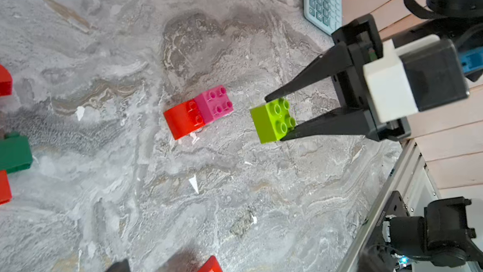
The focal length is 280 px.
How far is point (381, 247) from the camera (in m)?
0.488
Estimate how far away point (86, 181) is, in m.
0.245
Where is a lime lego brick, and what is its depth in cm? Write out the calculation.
Position in the image: (273, 121)
Edge pixels: (267, 103), (280, 138)
Apparent span = √((280 − 267)² + (138 − 103)²) = 37 px
True span ≈ 3.1 cm
Depth = focal length × true span ÷ apparent span = 280 × 3.1 ÷ 37 = 23.5 cm
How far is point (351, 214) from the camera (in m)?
0.472
